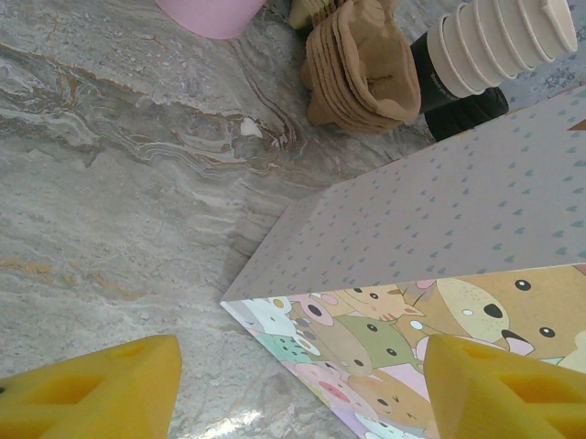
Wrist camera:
proximity winner the spot at pixel x=128, y=335 vs the spot at pixel x=289, y=194: the spot at pixel x=128, y=335
measured depth of the spot at pixel x=327, y=424: 11.6 inches
depth of the spot at pixel x=504, y=105: 19.0 inches
